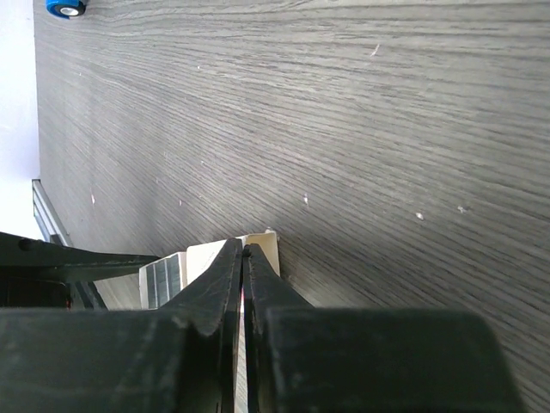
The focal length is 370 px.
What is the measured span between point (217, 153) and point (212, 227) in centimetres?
3.9

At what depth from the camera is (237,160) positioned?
173 mm

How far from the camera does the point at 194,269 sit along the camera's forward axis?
0.181 m

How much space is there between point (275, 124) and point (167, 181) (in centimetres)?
10.8

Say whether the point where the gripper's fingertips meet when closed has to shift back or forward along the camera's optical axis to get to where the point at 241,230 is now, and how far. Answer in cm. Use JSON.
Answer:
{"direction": "forward", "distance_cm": 2.8}

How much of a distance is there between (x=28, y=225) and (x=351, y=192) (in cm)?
77.9

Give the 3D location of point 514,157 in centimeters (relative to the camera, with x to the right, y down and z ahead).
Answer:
(5.6, -1.2, 9.0)

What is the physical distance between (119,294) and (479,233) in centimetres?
31.1

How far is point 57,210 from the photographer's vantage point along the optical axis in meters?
0.519

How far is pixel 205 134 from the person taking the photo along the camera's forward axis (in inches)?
7.57

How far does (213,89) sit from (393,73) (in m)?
0.099

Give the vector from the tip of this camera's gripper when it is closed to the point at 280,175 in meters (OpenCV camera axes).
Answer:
(0.015, -0.030, 0.003)

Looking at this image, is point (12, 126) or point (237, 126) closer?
point (237, 126)

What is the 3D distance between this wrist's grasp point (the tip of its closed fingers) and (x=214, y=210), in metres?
0.050

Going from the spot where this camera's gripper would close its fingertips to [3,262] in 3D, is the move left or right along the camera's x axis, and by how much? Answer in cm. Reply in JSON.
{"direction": "left", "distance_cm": 13.1}

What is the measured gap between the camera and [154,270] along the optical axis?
0.213 m

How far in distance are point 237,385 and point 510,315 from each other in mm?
69

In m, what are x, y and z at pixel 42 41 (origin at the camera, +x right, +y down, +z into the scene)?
(-0.321, -0.227, 0.487)

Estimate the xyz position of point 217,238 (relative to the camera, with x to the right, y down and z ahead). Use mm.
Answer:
(-30, 17, 194)

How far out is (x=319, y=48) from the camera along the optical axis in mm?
131

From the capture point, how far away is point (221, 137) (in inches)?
7.14

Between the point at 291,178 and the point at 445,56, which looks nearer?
the point at 445,56

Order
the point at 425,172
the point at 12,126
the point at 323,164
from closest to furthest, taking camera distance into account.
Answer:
the point at 425,172 < the point at 323,164 < the point at 12,126

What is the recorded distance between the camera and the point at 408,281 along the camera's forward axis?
0.373 feet

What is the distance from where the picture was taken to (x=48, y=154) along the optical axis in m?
0.532

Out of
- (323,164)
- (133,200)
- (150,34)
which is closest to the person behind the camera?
(323,164)

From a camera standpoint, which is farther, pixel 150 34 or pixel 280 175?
pixel 150 34
